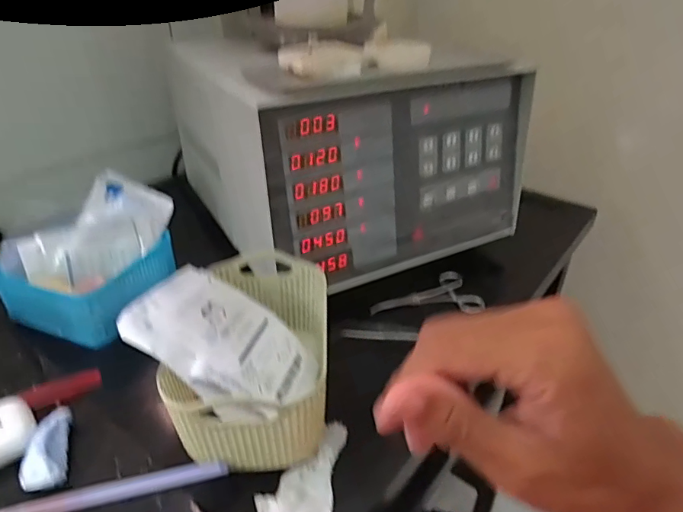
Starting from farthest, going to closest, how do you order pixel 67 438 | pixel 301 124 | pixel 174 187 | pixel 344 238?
pixel 174 187, pixel 344 238, pixel 301 124, pixel 67 438

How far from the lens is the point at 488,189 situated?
1.842 feet

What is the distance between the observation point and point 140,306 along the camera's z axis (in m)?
0.357

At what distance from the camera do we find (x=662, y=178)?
992 mm

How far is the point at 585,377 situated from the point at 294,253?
323 mm

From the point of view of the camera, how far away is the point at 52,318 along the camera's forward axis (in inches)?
18.21

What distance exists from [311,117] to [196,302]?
0.191 m

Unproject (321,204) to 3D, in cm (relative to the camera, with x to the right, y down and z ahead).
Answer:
(-2.0, -5.0, 46.0)

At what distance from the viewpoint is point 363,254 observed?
49.9cm

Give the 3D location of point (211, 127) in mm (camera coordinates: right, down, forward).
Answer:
(-144, -142, 523)

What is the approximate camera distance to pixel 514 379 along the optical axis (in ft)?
0.559

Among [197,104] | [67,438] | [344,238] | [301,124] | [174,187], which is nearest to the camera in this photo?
[67,438]

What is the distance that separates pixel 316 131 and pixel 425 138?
12.7cm

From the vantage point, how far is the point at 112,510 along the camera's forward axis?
0.989ft

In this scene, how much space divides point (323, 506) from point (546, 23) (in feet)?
3.179

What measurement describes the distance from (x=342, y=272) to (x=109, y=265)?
249mm

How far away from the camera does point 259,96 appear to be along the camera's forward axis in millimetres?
397

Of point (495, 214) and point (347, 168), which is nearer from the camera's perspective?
point (347, 168)

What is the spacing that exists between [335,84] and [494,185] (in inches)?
9.60

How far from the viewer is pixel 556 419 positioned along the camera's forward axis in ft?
0.552

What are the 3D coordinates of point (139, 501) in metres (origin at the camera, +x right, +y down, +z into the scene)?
(-0.132, 0.160, 0.309)

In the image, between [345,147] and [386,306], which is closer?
[345,147]

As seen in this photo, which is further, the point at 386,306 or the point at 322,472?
the point at 386,306
